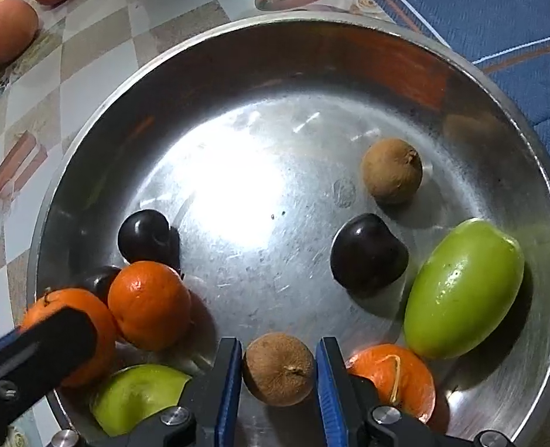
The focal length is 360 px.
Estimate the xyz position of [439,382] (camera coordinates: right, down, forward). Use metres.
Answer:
(0.066, 0.062, 0.122)

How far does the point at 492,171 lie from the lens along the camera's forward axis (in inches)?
5.17

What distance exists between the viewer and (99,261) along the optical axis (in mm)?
166

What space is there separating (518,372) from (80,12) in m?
0.414

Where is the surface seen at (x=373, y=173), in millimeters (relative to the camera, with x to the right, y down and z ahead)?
(38, -20, 137)

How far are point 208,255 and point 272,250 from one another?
0.098 feet

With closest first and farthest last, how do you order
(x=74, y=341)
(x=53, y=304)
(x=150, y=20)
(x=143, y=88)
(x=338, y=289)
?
(x=74, y=341)
(x=53, y=304)
(x=338, y=289)
(x=143, y=88)
(x=150, y=20)

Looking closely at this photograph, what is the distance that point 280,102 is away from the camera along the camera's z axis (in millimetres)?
176

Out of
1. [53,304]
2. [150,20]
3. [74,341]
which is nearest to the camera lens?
[74,341]

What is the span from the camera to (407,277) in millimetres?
139

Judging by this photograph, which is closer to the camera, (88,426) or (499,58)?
(88,426)

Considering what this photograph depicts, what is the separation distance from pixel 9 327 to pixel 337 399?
0.679ft

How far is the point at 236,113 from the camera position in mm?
179

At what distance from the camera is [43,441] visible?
14.7 cm

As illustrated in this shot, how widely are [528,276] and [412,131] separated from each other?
0.083 meters

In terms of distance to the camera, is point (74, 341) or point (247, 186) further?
point (247, 186)

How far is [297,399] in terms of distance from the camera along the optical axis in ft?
0.359

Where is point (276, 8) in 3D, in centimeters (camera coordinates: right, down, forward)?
(0.1, -14.0, 20.3)

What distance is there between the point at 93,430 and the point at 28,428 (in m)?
0.084

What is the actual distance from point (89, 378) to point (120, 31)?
244mm

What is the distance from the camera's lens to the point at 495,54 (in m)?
0.165

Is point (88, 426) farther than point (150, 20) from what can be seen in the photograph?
No

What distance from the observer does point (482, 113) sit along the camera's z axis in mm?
128
